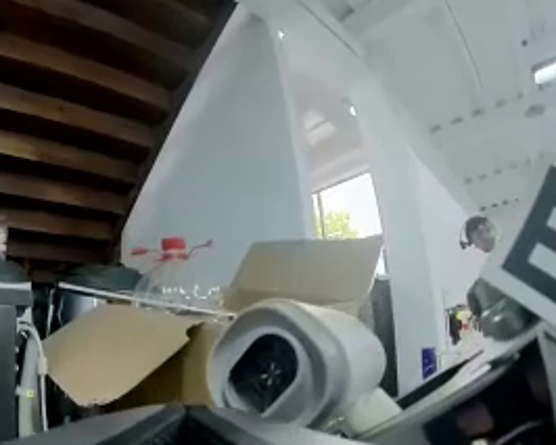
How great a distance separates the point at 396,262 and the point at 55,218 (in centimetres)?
235.4

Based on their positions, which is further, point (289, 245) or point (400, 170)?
point (400, 170)

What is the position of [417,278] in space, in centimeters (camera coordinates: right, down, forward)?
(80.7, 30.8, 183.1)

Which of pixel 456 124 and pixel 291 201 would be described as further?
pixel 456 124

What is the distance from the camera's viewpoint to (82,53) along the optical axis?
1.453m

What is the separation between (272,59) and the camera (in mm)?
1604

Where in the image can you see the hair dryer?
[295,362]

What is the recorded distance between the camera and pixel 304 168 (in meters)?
1.454

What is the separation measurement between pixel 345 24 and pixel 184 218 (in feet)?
5.639

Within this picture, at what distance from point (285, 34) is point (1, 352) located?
6.781 feet

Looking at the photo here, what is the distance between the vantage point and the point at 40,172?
1721 mm

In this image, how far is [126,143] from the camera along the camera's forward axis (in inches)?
73.55

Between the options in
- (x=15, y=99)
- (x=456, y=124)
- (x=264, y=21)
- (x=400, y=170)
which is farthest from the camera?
(x=456, y=124)

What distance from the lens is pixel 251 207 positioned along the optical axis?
152.2 centimetres

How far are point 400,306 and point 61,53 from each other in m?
2.398

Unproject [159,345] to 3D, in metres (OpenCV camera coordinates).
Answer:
(-0.195, 0.213, 0.487)

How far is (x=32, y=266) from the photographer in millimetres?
1911

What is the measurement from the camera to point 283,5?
1.629 m
